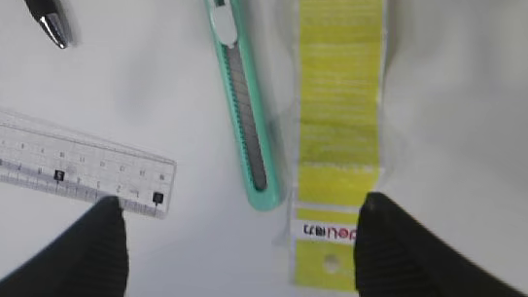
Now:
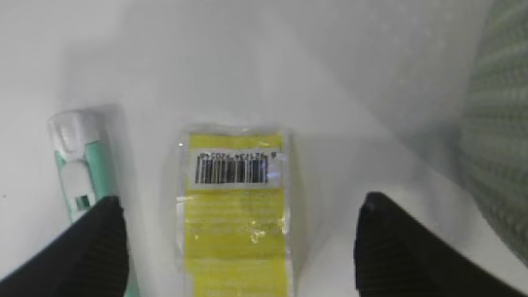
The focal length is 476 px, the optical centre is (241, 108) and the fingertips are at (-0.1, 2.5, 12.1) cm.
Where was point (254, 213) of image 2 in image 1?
[356, 8]
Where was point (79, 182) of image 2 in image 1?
out of view
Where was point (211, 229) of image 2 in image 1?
[321, 21]
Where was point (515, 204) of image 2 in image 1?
out of view
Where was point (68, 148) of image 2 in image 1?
out of view
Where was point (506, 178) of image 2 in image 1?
out of view
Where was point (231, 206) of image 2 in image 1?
[337, 3]
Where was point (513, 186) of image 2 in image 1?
out of view
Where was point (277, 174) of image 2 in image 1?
out of view
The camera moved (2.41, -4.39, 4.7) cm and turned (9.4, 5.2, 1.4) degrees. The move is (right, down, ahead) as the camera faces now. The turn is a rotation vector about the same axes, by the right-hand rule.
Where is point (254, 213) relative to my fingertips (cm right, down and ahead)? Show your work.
In image 1: (356, 8)
Lens distortion: small
Without the rotation = (356, 8) rotated by (-9.4, -5.2, -1.4) degrees = (308, 86)
Disparity in y = 86 - 213 = -127 px
Pixels from centre = 86 - 108 = -22 px
Depth = (focal length * move down - pixels from centre * move ahead) / disparity = (476 * (-4.39) - (-22) * 4.7) / (-127) = (-2089.64 - (-103.4)) / (-127) = -1986.24 / (-127) = 15.6 cm
Right of the camera = (x - centre x) * depth / focal length = (254 - 241) * 15.6 / 476 = 0.4 cm
Down from the camera = (y - centre y) * depth / focal length = (213 - 108) * 15.6 / 476 = 3.4 cm
Offset = (right, down, depth) - fingertips = (0.4, 3.4, 15.6) - (-0.1, 2.5, 12.1) = (0.5, 0.9, 3.5) cm
Between the fingers? no
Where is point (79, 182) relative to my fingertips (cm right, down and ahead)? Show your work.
In image 1: out of view, so can't triangulate
Estimated depth ≈ 16.2 cm
Right of the camera = (x - centre x) * depth / focal length = (79 - 241) * 16.2 / 476 = -5.5 cm
Down from the camera = (y - centre y) * depth / focal length = (182 - 108) * 16.2 / 476 = 2.5 cm
Offset = (right, down, depth) - fingertips = (-5.5, 2.5, 16.2) - (-0.1, 2.5, 12.1) = (-5.4, 0.0, 4.1) cm
Between the fingers? no
